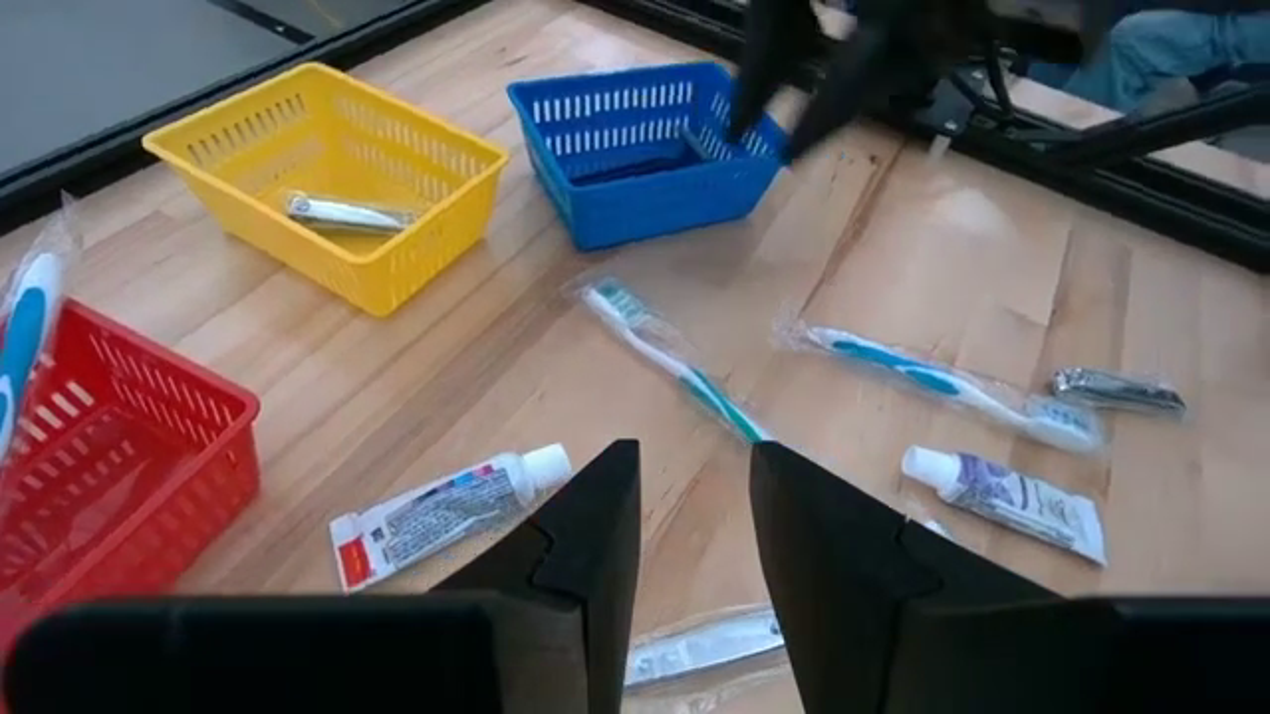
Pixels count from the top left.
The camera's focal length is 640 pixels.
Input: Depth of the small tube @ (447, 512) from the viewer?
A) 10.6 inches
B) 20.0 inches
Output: A)
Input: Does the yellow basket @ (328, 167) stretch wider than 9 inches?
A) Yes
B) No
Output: B)
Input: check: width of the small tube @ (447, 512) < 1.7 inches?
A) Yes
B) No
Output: A)
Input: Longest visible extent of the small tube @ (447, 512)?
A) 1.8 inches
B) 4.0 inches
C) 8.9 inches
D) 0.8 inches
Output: B)
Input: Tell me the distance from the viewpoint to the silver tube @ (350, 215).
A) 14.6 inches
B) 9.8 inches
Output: A)
